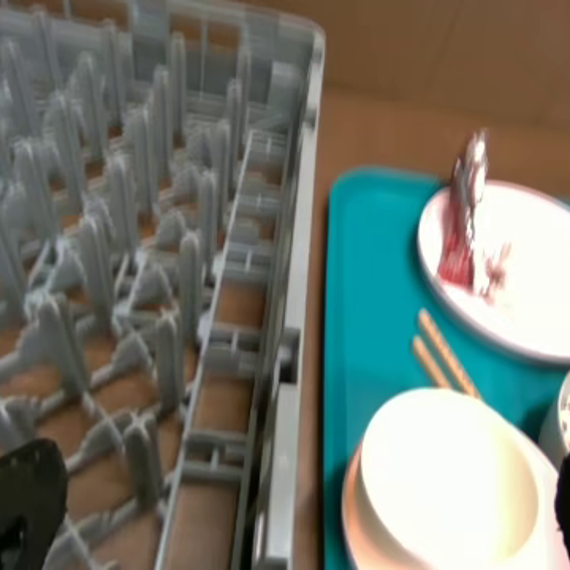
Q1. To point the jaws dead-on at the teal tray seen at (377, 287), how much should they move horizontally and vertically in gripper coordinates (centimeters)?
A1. Right by 4.9 cm, then down by 10.1 cm.

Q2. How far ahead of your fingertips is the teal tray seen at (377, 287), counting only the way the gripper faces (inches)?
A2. About 11.1 in.

